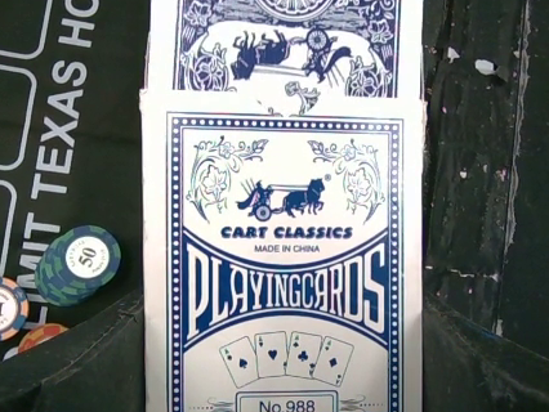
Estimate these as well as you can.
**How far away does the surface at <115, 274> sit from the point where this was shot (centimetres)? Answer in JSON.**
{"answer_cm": 34.3}

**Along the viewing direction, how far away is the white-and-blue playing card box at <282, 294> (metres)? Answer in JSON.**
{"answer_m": 0.112}

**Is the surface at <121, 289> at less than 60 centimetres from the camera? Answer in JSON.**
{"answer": true}

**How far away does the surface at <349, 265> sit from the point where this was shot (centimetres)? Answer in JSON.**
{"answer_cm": 11.3}

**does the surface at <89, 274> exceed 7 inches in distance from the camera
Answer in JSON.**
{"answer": true}

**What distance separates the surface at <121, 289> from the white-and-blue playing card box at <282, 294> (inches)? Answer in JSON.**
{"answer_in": 10.1}

